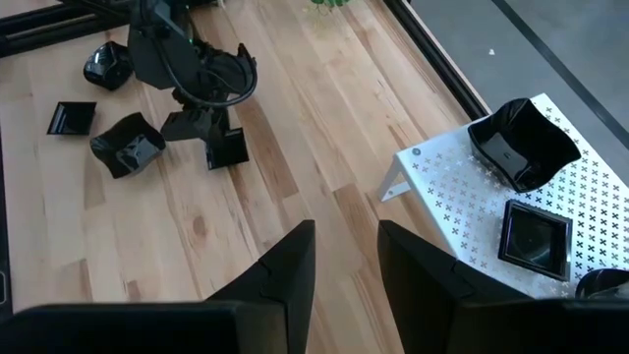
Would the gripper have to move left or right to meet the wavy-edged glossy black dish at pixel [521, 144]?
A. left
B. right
B
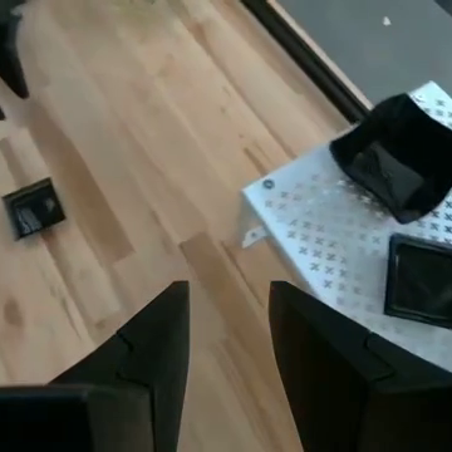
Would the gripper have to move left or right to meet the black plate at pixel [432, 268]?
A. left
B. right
B
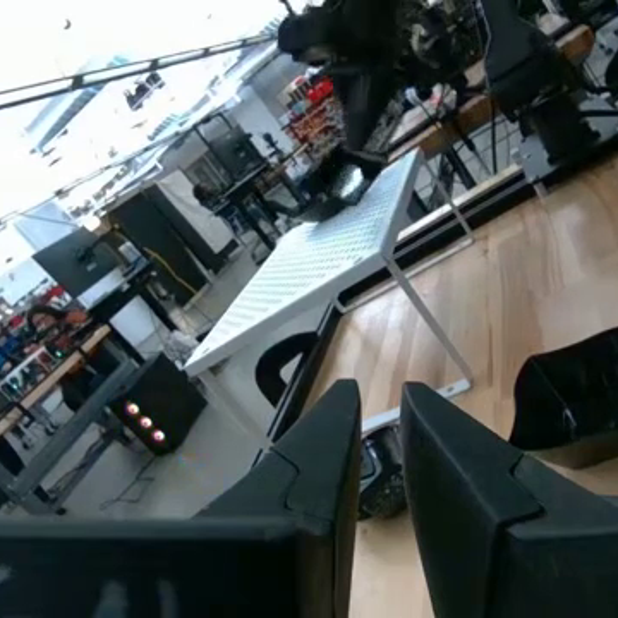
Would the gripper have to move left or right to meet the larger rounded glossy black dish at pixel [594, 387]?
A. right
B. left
A
